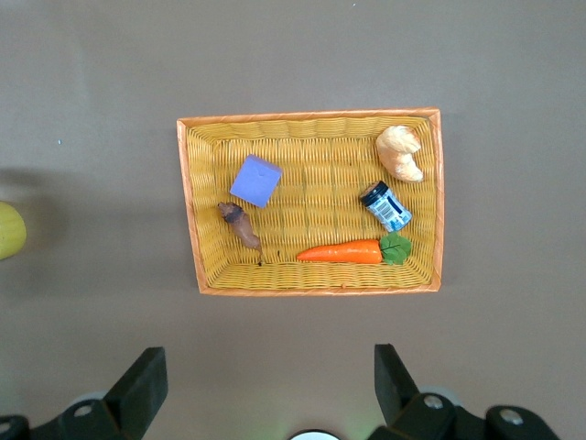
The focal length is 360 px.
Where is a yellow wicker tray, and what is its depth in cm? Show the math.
Location: (324, 150)
Edge pixels: (187, 209), (443, 199)
Apparent size = √((443 − 187)² + (209 − 199)²) = 256 px
Actual size ≈ 39.5 cm
Distance = focal length × actual size ÷ apparent size = 360 × 39.5 ÷ 256 = 55.5 cm
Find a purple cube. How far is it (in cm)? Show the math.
Location: (257, 178)
Edge pixels: (246, 200), (265, 162)
Apparent size = √((265 − 246)² + (200 − 162)²) = 42 px
Actual size ≈ 6.6 cm
Distance = focal length × actual size ÷ apparent size = 360 × 6.6 ÷ 42 = 56.6 cm
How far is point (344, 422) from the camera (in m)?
0.686
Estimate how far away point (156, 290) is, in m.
0.655
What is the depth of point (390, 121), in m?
0.528
